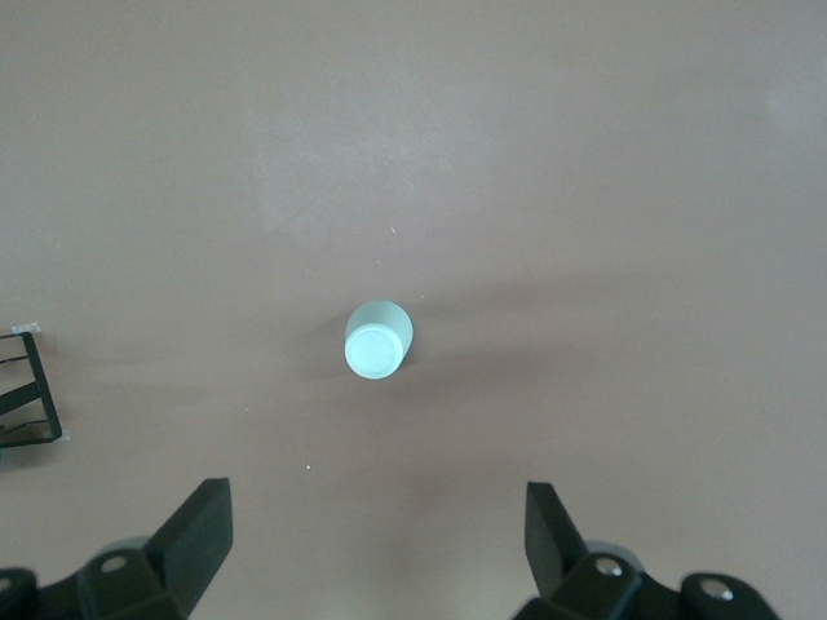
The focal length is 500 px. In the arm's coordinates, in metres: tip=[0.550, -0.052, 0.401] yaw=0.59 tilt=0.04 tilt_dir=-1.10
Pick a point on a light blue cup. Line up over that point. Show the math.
Light blue cup: pixel (380, 328)
Spot straight below the gripper: (405, 308)
Offset right in the picture ≈ -0.022 m
Offset up in the picture ≈ -0.007 m
Picture right, in the arm's axes = (cos(yaw), sin(yaw)) = (cos(0.59), sin(0.59)) = (0.831, 0.556)
Picture up, in the arm's axes = (-sin(yaw), cos(yaw)) = (-0.556, 0.831)
Move = offset right * picture right + offset up * picture up = -0.022 * (0.831, 0.556) + (-0.007) * (-0.556, 0.831) = (-0.014, -0.018) m
Goal = tip + move = (0.550, -0.052) + (-0.014, -0.018) = (0.536, -0.070) m
Distance to move = sqrt((-0.014)^2 + (-0.018)^2) = 0.023 m
Lined up before moving (within 0.02 m)? 0.023 >= 0.02, so no
